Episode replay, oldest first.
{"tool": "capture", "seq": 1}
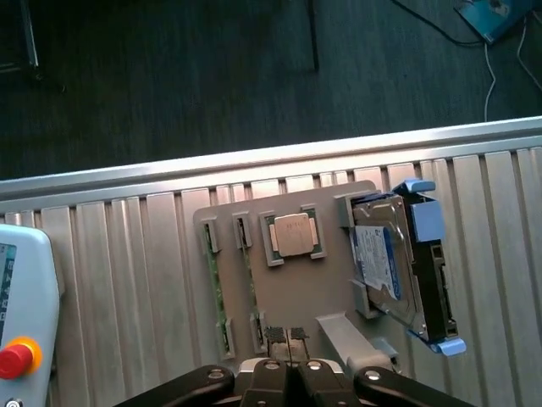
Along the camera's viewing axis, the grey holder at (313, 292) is 37 cm out.
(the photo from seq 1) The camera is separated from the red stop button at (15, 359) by 31 cm.
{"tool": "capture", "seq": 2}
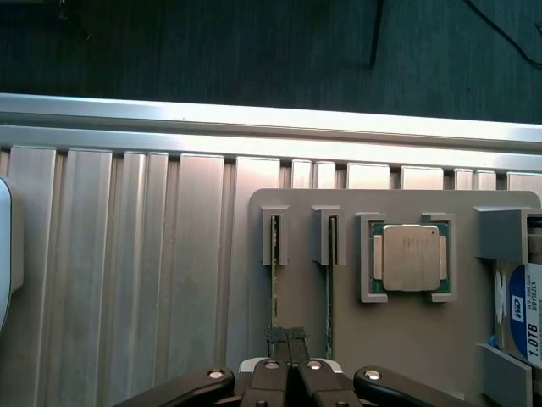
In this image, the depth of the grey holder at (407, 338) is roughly 23 cm.
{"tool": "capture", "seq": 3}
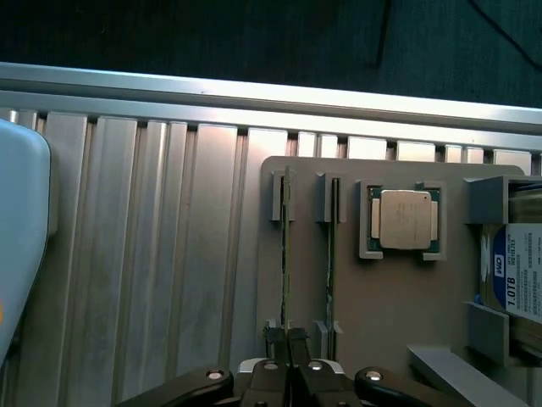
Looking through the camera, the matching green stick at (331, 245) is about 24 cm away.
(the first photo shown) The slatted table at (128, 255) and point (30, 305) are 10 cm apart.
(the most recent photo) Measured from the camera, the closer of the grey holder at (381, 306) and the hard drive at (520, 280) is the hard drive.
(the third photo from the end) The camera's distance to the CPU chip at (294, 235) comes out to 36 cm.
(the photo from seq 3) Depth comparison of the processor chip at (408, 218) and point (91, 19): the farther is point (91, 19).
